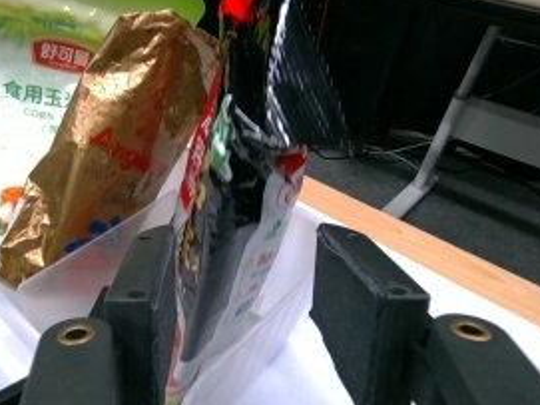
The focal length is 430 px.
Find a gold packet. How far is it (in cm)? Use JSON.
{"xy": [98, 174], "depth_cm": 22.9}
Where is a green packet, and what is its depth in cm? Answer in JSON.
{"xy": [10, 40], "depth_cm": 25.6}
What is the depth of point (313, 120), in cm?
9.6
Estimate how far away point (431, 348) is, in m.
0.068
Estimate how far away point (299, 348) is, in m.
0.284
